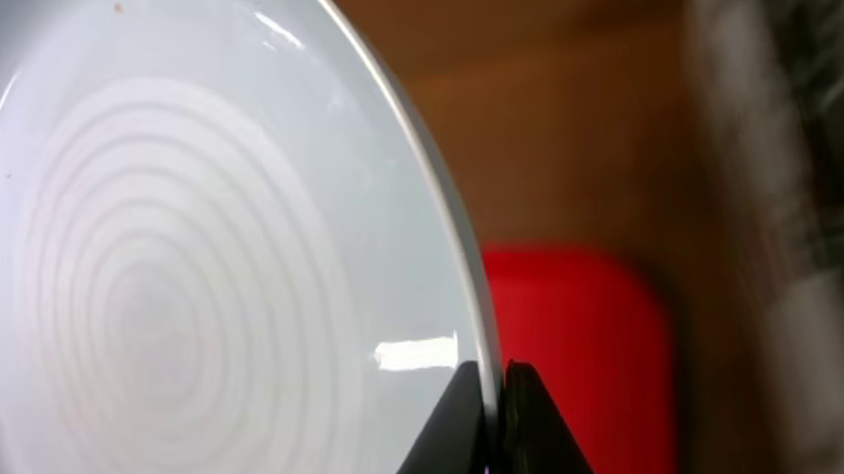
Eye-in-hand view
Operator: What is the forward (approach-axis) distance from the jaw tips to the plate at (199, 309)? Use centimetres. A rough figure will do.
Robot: 4
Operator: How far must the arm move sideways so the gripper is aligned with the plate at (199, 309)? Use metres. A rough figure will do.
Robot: 0.07 to the left
